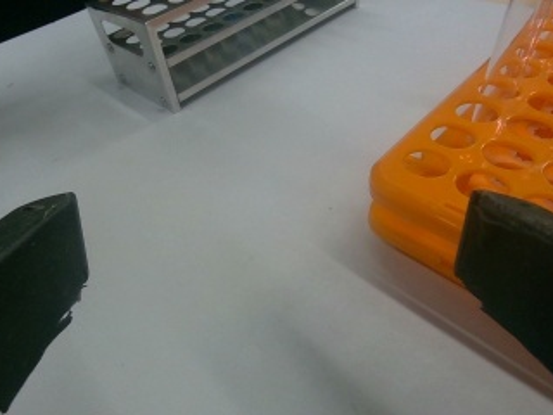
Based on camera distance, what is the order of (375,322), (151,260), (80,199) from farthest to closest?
1. (80,199)
2. (151,260)
3. (375,322)

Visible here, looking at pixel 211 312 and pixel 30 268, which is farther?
pixel 211 312

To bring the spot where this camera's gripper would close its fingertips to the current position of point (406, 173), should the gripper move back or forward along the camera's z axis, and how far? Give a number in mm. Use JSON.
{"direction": "forward", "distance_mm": 45}

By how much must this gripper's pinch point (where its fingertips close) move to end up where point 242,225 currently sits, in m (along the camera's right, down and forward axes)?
(-0.018, 0.002, 0.098)

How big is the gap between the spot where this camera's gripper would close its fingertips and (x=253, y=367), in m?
0.07

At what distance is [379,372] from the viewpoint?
0.15 m

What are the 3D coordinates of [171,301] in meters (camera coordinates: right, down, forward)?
(-0.052, 0.046, 0.180)

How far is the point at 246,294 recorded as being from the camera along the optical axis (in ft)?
0.59

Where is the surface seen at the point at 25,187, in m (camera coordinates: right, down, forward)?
(-0.181, -0.014, 0.254)

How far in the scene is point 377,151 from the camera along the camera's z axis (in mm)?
245

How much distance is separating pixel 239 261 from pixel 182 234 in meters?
0.04

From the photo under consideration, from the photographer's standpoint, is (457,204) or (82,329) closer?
(457,204)

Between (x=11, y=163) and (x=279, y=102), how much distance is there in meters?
0.22

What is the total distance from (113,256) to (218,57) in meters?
0.20

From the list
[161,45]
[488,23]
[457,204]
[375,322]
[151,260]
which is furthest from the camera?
[488,23]

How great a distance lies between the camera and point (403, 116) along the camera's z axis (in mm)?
267

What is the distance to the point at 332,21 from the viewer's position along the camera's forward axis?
391 mm

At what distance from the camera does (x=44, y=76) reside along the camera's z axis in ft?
1.25

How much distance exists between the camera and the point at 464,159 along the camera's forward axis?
161 mm

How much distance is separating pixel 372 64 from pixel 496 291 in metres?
0.28

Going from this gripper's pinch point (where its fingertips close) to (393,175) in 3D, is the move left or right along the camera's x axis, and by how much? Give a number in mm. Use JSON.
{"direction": "right", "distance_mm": 49}

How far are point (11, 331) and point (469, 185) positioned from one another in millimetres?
156

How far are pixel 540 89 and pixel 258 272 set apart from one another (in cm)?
16.0

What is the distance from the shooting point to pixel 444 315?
0.17 metres

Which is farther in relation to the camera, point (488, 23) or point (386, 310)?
point (488, 23)

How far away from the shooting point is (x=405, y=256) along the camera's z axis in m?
0.19

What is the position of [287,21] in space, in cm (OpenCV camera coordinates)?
(1.0, -17.4, 35.3)
